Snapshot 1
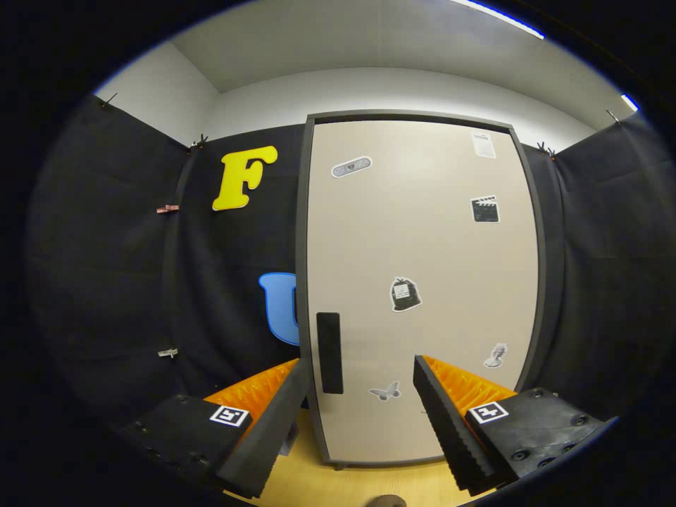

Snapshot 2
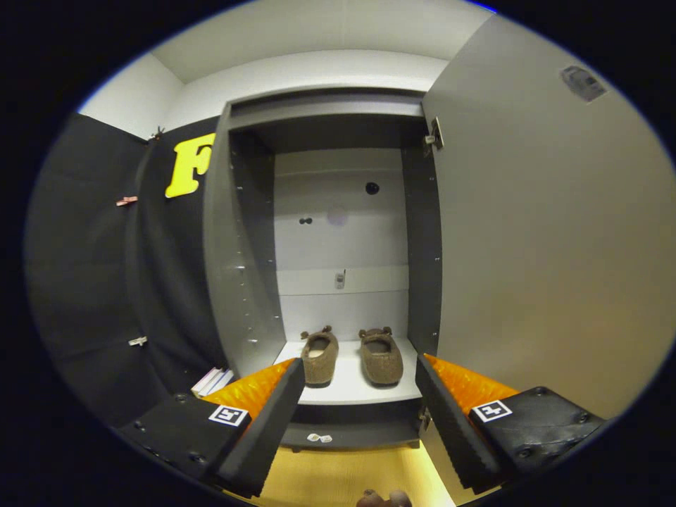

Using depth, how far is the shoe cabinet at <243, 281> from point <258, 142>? 34.9 cm.
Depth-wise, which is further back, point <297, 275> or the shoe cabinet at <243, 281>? Point <297, 275>.
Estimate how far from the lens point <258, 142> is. 44.4 cm.
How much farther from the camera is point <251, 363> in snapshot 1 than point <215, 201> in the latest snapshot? 42.5 cm.
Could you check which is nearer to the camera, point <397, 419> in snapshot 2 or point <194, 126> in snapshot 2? Point <397, 419> in snapshot 2.
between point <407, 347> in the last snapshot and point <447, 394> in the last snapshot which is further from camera Point <407, 347> in the last snapshot.
